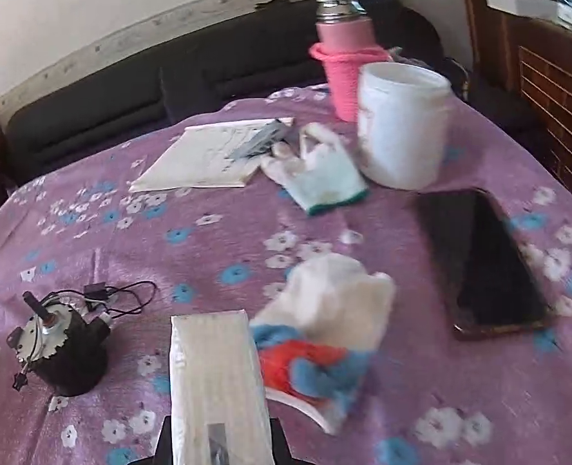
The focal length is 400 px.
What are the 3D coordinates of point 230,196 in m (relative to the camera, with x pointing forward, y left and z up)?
(0.444, 0.061, 0.041)

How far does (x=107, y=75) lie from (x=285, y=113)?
1241 millimetres

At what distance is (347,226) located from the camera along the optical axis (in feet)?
1.13

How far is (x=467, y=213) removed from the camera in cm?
32.4

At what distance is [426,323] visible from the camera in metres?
0.25

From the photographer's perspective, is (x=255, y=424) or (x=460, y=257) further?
(x=460, y=257)

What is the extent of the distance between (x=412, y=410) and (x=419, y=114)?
0.24 metres

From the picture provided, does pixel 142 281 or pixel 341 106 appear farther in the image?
pixel 341 106

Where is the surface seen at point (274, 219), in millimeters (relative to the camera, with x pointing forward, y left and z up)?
(381, 11, 13)

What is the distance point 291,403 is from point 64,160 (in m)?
1.65

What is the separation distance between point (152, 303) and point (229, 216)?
12.8 cm

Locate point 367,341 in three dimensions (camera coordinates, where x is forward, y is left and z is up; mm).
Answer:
(236, -52, -65)

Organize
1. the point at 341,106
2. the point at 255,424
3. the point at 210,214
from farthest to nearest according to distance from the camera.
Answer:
the point at 341,106 → the point at 210,214 → the point at 255,424

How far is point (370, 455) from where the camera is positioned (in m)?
0.19

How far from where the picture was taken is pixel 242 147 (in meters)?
0.49

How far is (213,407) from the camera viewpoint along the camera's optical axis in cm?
9.3

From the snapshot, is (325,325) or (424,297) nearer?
(325,325)

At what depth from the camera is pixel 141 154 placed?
0.64 m

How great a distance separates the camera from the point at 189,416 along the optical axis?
0.09m

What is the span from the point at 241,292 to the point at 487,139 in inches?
11.57

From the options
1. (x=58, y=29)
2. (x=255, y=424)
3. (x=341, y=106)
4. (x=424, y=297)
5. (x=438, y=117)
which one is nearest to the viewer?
(x=255, y=424)

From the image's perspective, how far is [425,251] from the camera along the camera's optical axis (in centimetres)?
31.0

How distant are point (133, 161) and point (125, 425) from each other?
0.49 meters
